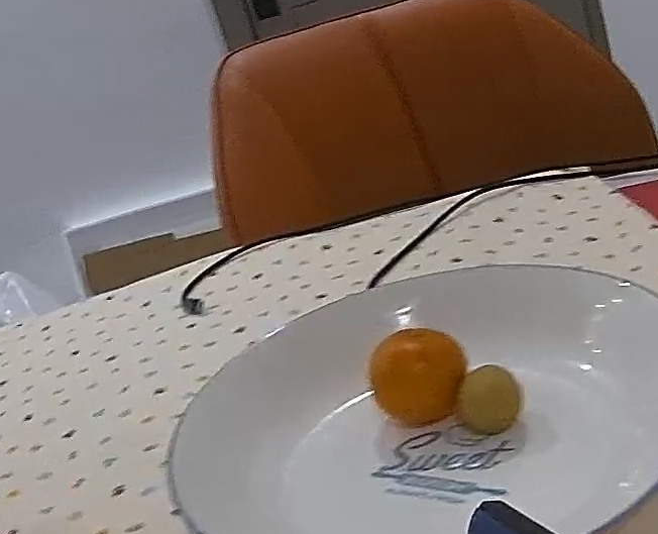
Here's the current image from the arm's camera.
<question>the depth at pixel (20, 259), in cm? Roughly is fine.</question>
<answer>184 centimetres</answer>
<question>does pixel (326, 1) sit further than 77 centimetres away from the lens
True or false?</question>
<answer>true</answer>
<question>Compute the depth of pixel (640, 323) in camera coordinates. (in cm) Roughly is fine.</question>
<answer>29 centimetres</answer>
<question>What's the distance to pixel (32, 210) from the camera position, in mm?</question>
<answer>1798 millimetres</answer>
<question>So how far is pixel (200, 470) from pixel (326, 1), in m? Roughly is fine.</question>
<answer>1.55 metres</answer>
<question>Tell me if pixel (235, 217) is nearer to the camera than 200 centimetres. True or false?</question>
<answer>true</answer>
